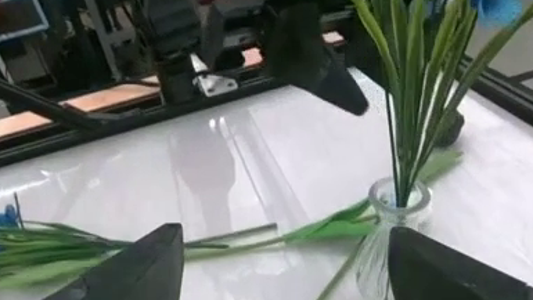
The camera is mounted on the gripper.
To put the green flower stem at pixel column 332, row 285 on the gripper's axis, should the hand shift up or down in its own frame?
Down
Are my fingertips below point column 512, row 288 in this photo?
No
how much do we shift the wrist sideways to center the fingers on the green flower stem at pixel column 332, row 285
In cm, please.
Right 6.0 cm
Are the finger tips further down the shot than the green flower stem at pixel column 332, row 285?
No
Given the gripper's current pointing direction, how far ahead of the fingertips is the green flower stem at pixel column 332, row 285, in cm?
Roughly 21.7 cm
